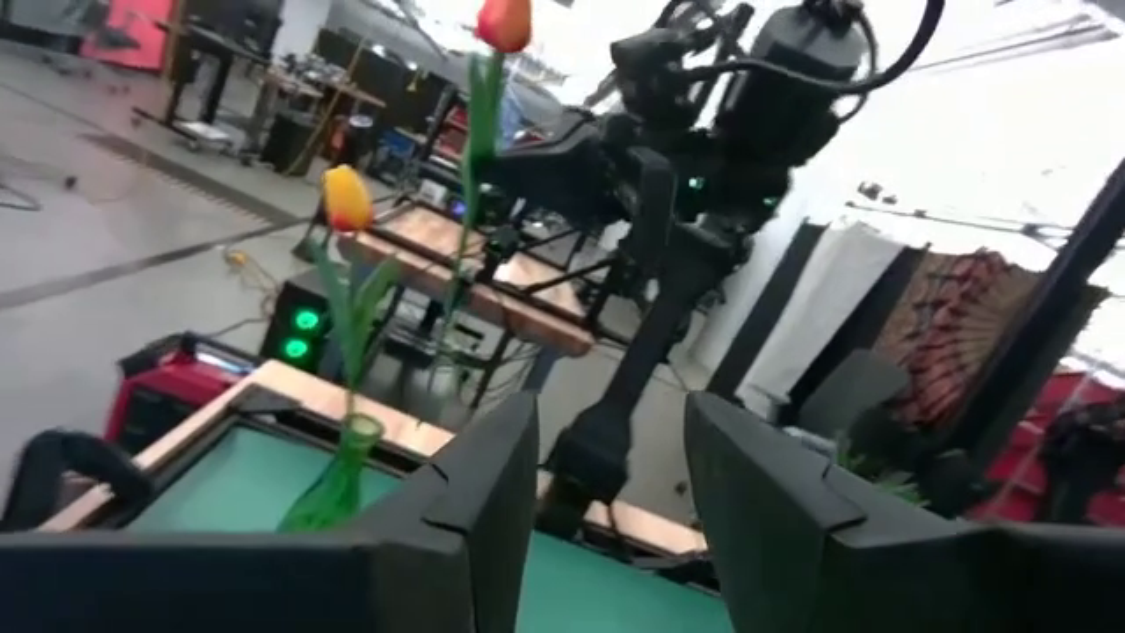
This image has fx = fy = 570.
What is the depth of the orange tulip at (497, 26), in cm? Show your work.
True size ≈ 3.0 cm
Edges: (477, 26), (531, 26)
Apparent size = 531 - 477 = 54 px
Depth = focal length × true size / apparent size = 570 × 3.0 / 54 = 31.7 cm
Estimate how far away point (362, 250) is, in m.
1.56
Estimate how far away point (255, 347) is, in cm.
251.2
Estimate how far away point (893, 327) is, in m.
3.09
